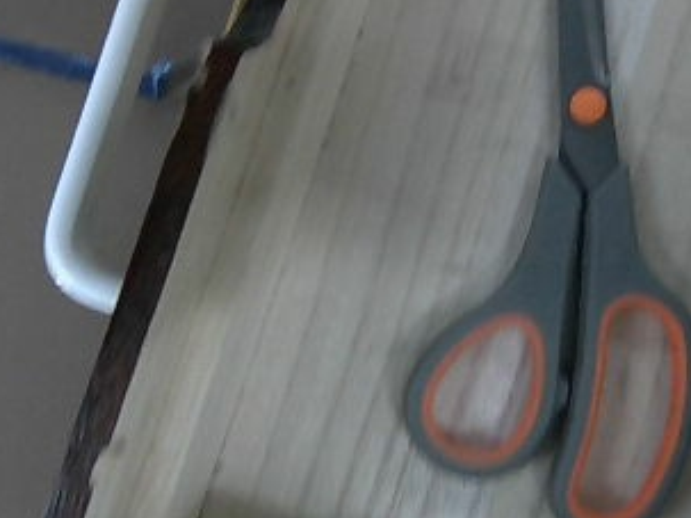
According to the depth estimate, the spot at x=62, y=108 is 43.9 cm from the camera.
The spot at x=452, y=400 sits 32.2 cm from the camera.
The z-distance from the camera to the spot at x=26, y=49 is 43.6 cm.
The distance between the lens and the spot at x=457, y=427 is 32.1 cm.
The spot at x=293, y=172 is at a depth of 32.9 cm.
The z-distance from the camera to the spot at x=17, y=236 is 44.5 cm.
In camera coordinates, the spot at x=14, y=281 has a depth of 44.6 cm.
